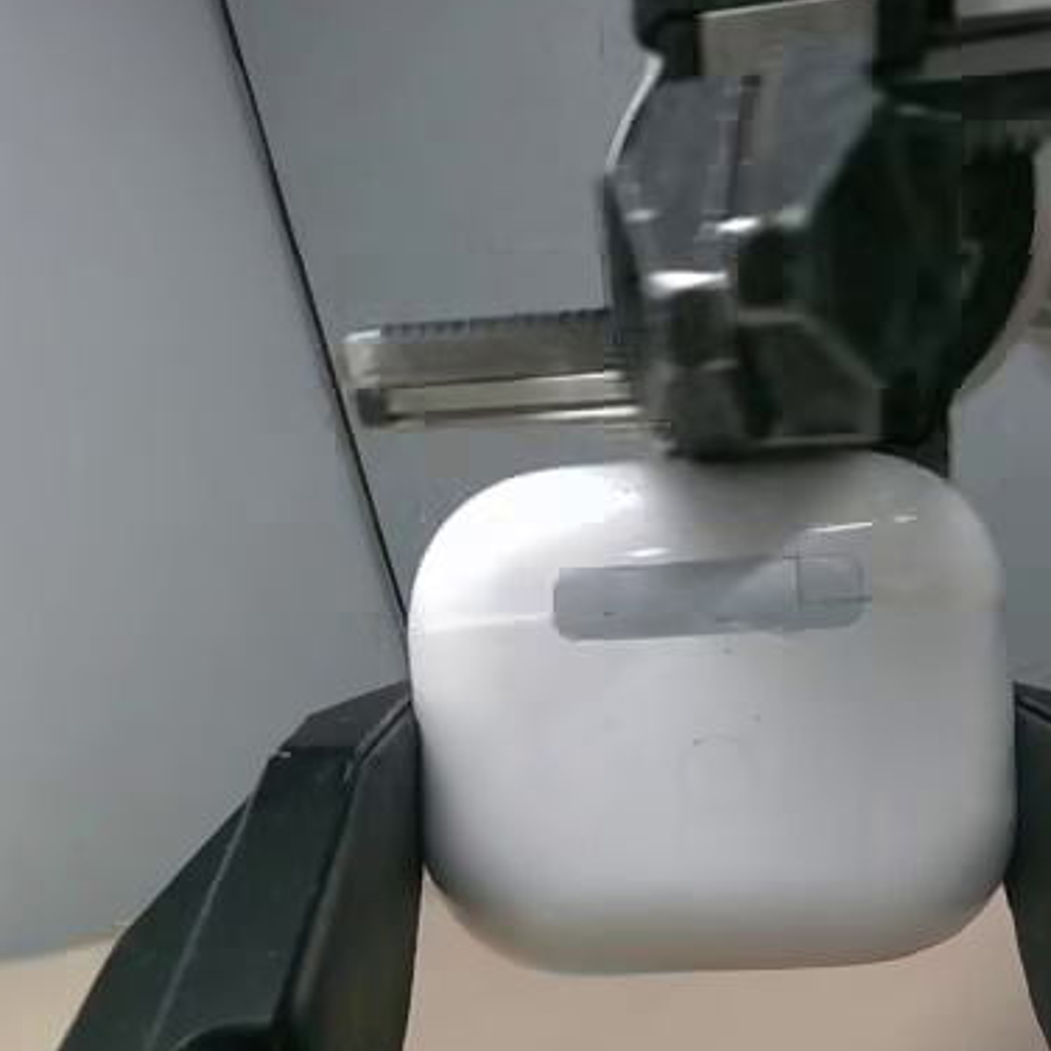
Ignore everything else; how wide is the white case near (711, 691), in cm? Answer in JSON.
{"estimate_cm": 4.8}

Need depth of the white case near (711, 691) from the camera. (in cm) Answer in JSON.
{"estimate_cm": 8.9}

